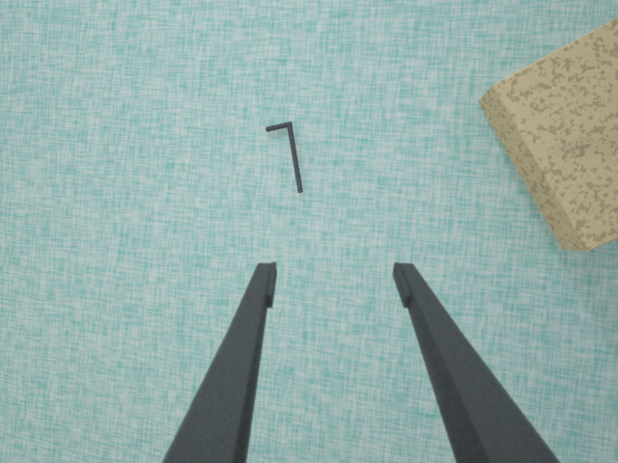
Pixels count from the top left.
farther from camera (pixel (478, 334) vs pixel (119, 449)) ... pixel (119, 449)
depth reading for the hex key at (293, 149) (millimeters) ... 251
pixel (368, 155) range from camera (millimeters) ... 245
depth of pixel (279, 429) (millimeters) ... 254
